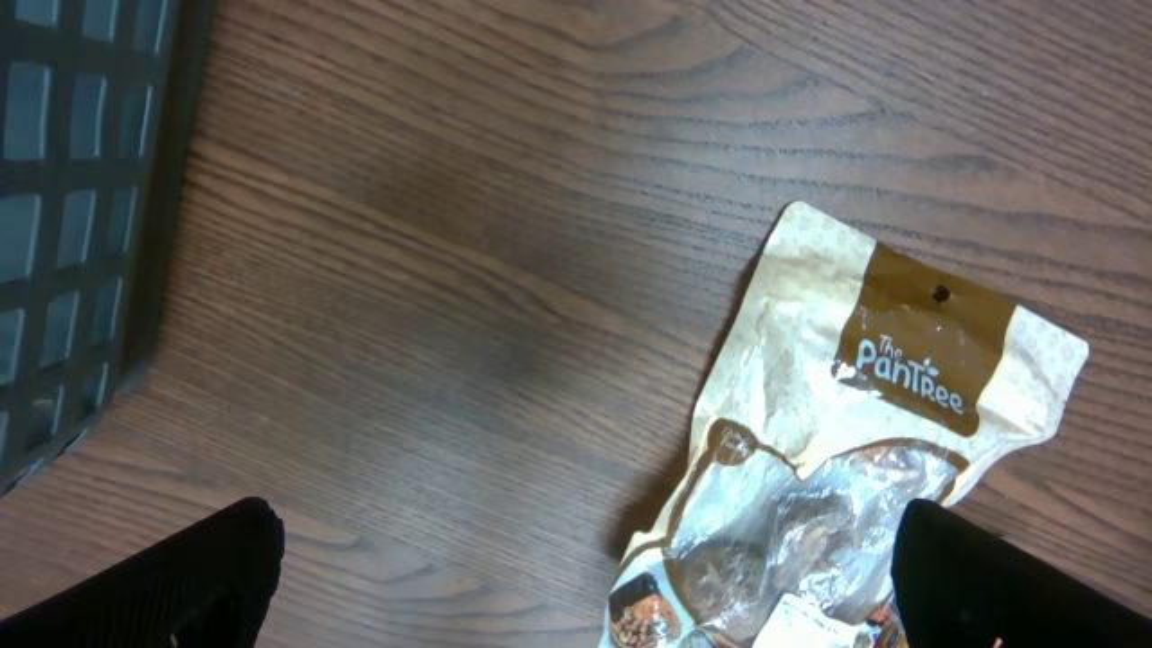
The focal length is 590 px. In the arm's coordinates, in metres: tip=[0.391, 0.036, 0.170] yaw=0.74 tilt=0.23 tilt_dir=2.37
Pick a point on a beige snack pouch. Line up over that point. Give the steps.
Beige snack pouch: at (890, 377)
Spot straight below the gripper: (583, 315)
Gap right in the picture ≈ 0.128 m
Gap up in the picture ≈ -0.019 m
Picture right, in the arm's axes = (cos(yaw), sin(yaw)) = (cos(0.74), sin(0.74)) = (0.738, 0.674)
Picture up, in the arm's axes = (-sin(yaw), cos(yaw)) = (-0.674, 0.738)
Move = gap right × picture right + gap up × picture up = 0.128 × (0.738, 0.674) + (-0.019) × (-0.674, 0.738) = (0.107, 0.072) m
Goal = tip + move = (0.391, 0.036) + (0.107, 0.072) = (0.498, 0.108) m
Distance to move = √(0.107² + 0.072²) = 0.129 m
Lined up before moving (within 0.02 m)? 0.129 ≥ 0.02, so no
